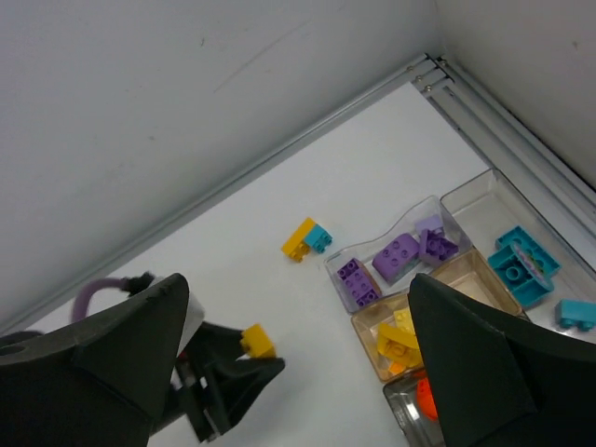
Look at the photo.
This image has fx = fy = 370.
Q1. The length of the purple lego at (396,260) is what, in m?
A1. About 0.059 metres, I think.

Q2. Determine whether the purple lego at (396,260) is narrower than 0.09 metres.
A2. yes

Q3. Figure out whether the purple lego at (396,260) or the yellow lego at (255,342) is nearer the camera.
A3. the yellow lego

